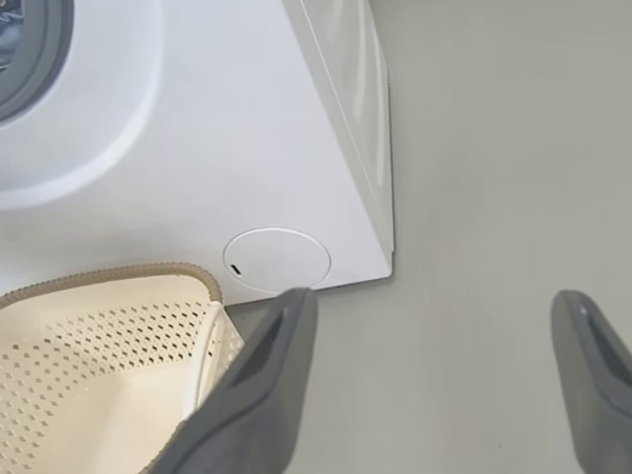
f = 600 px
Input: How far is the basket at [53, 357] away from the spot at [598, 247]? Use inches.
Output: ~24.1 inches
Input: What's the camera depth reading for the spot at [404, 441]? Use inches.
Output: ~21.5 inches
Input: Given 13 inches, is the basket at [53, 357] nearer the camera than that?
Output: no
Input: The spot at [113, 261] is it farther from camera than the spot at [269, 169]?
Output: yes
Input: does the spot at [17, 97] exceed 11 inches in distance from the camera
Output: yes
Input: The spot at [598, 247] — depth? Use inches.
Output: ~24.2 inches
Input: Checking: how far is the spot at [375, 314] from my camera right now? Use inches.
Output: ~26.0 inches
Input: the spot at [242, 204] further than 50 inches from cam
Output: no
